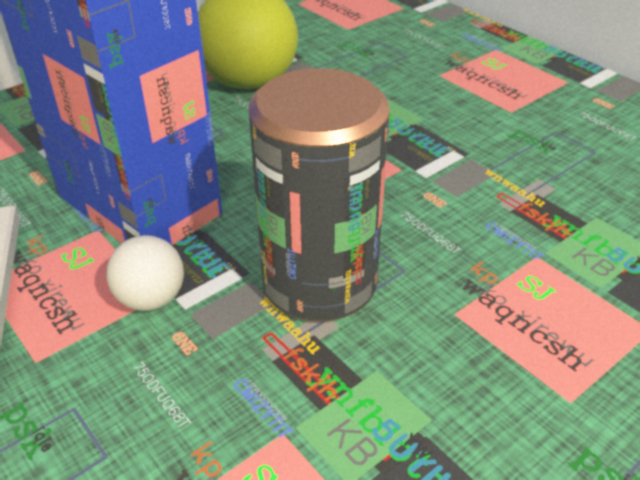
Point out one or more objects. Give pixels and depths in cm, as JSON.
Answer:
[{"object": "ball", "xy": [145, 273], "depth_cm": 36.7}]

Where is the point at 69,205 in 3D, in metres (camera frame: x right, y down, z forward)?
(-0.165, -0.023, 0.465)

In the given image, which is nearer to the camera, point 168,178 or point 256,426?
point 256,426

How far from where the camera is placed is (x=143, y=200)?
1.309ft

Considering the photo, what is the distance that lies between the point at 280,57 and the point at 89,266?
0.739 feet

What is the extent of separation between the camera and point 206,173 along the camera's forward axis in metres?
0.428

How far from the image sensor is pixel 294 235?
13.54 inches

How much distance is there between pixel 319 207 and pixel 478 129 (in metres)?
0.245

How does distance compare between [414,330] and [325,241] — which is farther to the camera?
[414,330]

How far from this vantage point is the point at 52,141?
430mm

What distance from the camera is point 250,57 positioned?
0.531 meters

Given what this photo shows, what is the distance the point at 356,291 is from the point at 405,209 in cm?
10.4

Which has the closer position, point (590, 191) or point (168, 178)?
point (168, 178)

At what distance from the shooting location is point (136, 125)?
1.216 feet

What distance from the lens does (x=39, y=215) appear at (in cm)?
45.7

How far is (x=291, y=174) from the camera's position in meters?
0.320

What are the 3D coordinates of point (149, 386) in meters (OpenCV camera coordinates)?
(-0.086, 0.074, 0.355)

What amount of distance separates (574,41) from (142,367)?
57.2cm
